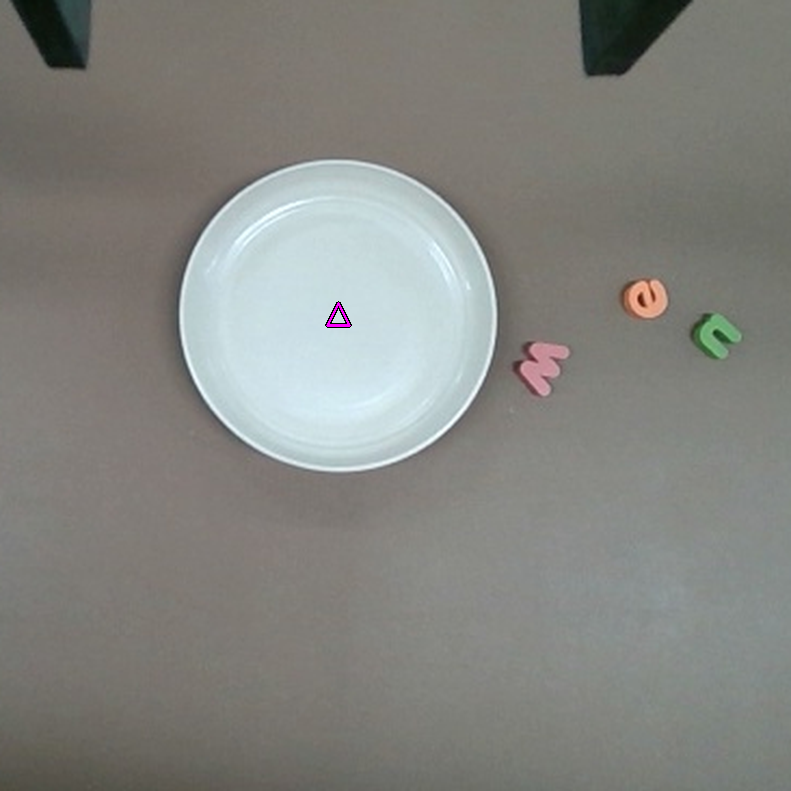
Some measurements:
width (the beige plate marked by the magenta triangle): 202 mm
